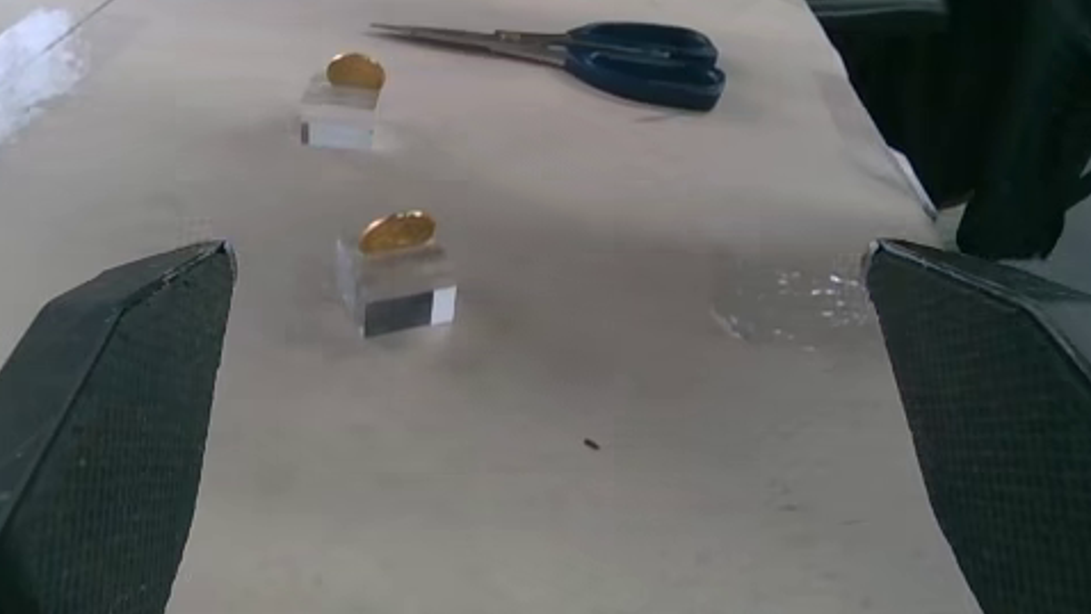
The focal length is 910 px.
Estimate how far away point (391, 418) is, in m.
0.236
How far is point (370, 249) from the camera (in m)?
0.265
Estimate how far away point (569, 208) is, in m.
0.332
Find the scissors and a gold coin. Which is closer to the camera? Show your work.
Scissors: at (647, 62), depth ≈ 41.7 cm
Gold coin: at (405, 229), depth ≈ 26.4 cm
Comparison: 26.4 < 41.7
Answer: gold coin
